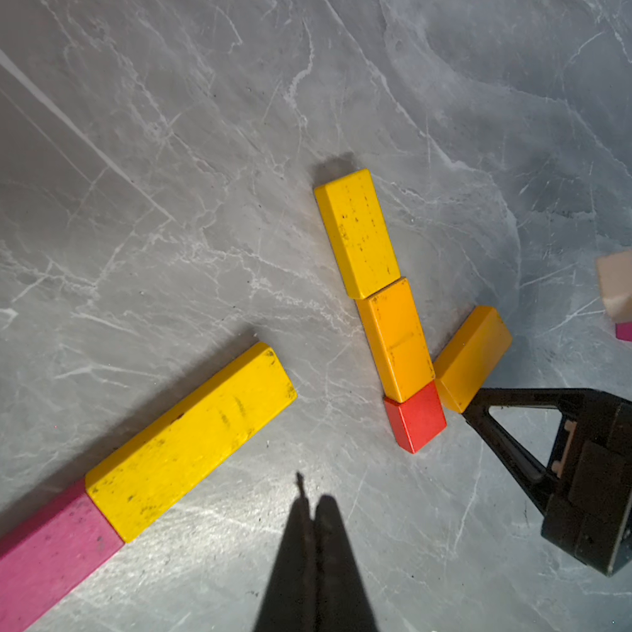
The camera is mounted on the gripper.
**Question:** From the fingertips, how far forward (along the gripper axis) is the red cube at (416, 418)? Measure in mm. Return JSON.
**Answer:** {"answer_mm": 122}

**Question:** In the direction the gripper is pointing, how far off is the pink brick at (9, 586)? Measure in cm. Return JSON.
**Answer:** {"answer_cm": 2.9}

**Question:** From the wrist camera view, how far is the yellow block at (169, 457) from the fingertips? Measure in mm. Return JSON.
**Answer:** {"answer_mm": 108}

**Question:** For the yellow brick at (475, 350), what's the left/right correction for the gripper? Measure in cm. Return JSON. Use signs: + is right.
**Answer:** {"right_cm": 10.0}

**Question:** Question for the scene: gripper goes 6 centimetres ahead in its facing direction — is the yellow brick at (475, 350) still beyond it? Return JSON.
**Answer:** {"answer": true}

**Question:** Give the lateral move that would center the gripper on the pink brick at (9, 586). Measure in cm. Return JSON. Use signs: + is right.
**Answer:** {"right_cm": -11.3}

